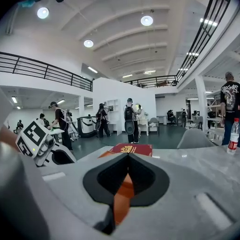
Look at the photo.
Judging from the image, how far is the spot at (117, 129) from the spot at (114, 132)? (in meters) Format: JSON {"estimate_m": 0.597}
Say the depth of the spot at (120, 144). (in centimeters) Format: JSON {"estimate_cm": 53.0}
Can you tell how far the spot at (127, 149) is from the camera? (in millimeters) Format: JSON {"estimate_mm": 453}
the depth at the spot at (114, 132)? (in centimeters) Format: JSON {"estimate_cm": 402.3}
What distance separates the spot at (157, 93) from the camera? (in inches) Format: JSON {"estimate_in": 161.6}
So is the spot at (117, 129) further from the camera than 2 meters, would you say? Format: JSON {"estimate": true}
